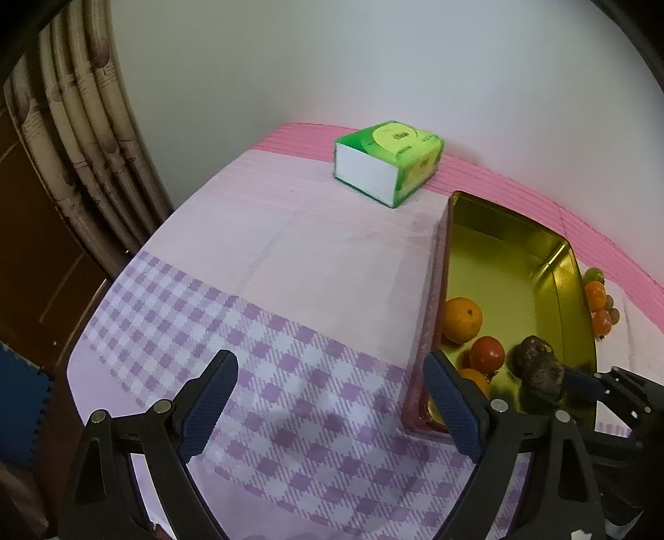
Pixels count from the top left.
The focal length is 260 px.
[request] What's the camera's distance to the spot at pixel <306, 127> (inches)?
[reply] Approximately 16.9 inches.
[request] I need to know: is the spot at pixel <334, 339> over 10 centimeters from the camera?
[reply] Yes.
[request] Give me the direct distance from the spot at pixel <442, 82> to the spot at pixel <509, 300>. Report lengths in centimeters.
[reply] Around 34.7 centimeters, point to point.
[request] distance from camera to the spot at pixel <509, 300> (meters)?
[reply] Roughly 0.214 meters.
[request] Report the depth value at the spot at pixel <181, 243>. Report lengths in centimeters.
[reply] The depth is 25.6 centimeters.
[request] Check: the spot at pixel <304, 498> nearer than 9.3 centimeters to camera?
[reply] No.
